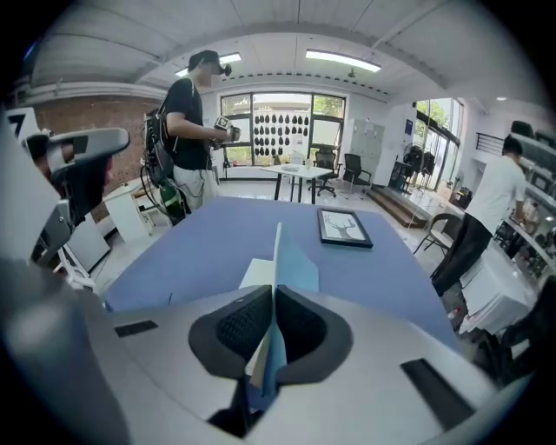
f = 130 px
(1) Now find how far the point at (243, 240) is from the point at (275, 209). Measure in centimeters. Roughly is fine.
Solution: 20
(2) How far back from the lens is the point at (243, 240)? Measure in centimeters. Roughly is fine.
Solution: 35
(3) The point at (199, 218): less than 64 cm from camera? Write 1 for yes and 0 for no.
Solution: 1
